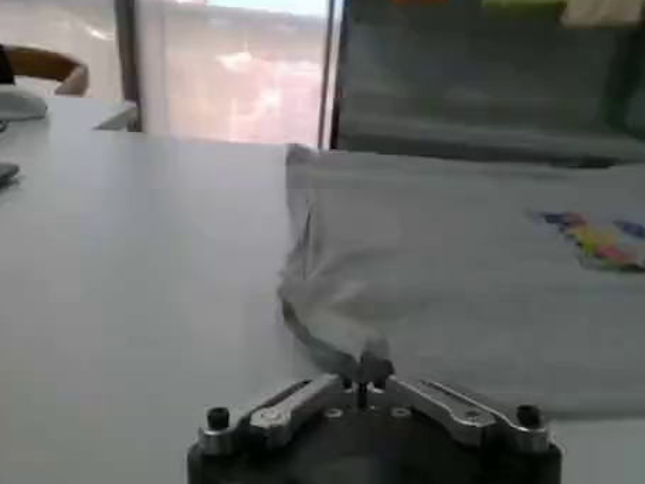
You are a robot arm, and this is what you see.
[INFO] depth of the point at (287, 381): 24.1 cm
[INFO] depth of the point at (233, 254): 35.7 cm
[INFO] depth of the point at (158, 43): 164.3 cm
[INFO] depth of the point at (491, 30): 142.2 cm
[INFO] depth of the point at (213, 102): 172.1 cm
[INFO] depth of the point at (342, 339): 26.9 cm
